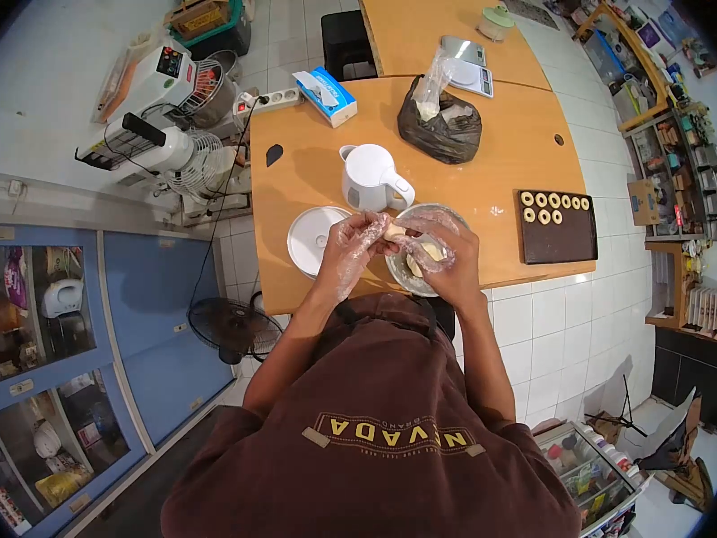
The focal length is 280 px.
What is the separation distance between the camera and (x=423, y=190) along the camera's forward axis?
2.542 feet

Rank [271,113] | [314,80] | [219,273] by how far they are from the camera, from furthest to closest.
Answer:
[219,273], [271,113], [314,80]

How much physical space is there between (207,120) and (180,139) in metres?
0.446

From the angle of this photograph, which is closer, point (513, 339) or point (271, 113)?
point (271, 113)

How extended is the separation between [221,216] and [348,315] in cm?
133.4

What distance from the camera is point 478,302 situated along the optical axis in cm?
34.3

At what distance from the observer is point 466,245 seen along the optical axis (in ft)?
0.977

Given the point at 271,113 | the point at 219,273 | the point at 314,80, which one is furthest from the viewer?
the point at 219,273

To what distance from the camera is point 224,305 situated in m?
1.207

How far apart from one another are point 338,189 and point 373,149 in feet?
0.799

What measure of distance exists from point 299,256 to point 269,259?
0.605ft

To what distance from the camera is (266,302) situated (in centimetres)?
79.8

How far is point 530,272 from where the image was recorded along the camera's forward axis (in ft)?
2.500

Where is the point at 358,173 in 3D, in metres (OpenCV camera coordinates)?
(0.002, -0.204, 0.568)

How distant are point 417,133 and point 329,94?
0.914ft

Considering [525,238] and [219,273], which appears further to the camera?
[219,273]

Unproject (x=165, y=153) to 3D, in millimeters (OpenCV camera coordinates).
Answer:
(-743, -462, 811)

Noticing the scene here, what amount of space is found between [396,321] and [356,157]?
0.353m

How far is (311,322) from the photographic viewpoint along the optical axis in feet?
1.209

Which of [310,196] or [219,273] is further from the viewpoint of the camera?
[219,273]

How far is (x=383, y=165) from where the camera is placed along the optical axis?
1.857ft

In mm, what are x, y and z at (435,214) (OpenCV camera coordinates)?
(92, -66, 318)

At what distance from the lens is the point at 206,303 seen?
1170mm
